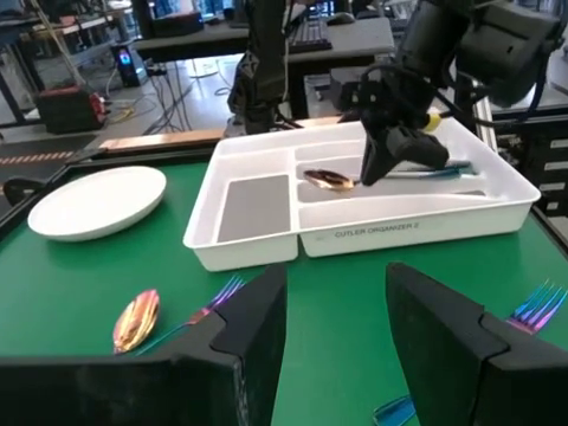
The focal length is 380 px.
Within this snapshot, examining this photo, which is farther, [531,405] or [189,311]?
[189,311]

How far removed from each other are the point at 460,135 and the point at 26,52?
15.869ft

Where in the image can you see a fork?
[221,297]

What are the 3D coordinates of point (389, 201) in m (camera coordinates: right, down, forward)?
(0.127, -0.013, 0.450)

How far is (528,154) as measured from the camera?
675mm

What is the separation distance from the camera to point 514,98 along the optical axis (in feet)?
1.075

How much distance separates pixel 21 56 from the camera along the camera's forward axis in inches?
159.40

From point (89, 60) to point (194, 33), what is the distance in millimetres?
4182

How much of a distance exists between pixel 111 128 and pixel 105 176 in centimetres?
337.7

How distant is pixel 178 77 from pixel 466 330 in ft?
15.700

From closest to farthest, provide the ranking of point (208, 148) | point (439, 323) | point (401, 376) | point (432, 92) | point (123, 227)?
point (439, 323)
point (401, 376)
point (432, 92)
point (123, 227)
point (208, 148)

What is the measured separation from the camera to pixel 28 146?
3.844 m

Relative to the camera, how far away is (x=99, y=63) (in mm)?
4900

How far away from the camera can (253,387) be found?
63 mm

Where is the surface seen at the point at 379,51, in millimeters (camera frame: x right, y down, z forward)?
(271, -458, 1073)

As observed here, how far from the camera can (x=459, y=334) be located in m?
0.065

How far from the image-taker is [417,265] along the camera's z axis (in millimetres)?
415

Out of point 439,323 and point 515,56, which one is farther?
point 515,56

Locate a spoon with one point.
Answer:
(136,320)
